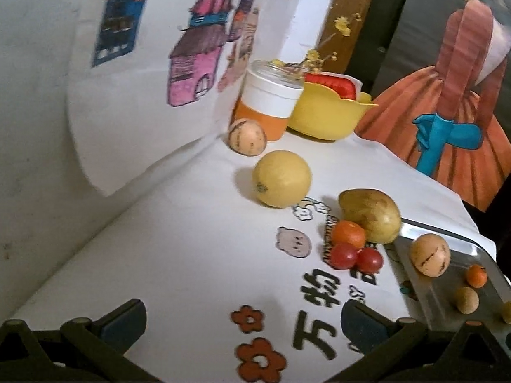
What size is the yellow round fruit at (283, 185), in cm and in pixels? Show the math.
True size ≈ 5.4 cm
Edges: (276, 150), (287, 206)
Apparent size = √((287 − 276)² + (206 − 150)²) = 57 px
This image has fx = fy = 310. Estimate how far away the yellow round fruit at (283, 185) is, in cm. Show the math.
Distance = focal length × true size ÷ apparent size = 310 × 5.4 ÷ 57 = 29.4 cm
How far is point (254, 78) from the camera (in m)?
0.373
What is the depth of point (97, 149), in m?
0.152
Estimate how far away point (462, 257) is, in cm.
33.3
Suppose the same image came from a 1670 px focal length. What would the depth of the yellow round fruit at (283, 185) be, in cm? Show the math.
Distance = focal length × true size ÷ apparent size = 1670 × 5.4 ÷ 57 = 158.2 cm
